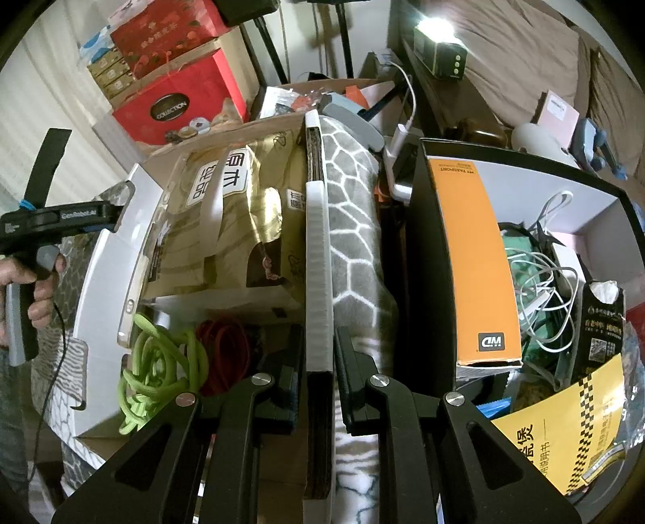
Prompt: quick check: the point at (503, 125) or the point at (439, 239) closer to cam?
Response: the point at (439, 239)

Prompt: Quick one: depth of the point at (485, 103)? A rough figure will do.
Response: 272 mm

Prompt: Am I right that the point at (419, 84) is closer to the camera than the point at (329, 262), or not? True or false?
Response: false

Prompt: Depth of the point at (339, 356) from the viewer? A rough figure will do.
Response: 92 mm

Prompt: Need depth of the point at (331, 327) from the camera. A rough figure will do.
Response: 95 mm

